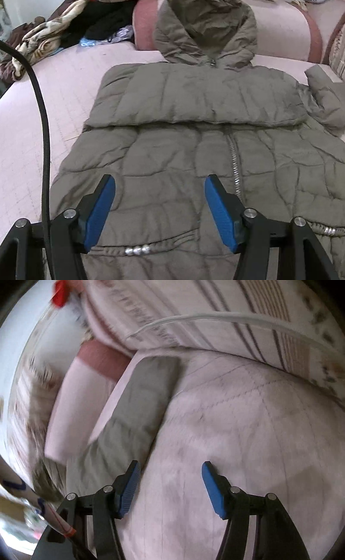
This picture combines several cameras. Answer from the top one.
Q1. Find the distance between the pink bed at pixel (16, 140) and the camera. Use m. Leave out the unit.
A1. 0.303

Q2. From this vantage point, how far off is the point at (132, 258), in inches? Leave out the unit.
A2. 6.1

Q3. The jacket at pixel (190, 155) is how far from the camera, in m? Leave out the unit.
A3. 0.242

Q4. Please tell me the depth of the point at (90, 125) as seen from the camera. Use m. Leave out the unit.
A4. 0.276

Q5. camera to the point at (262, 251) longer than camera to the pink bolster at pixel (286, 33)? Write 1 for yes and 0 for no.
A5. 0

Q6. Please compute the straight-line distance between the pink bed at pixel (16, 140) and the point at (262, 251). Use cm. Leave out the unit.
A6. 47.4

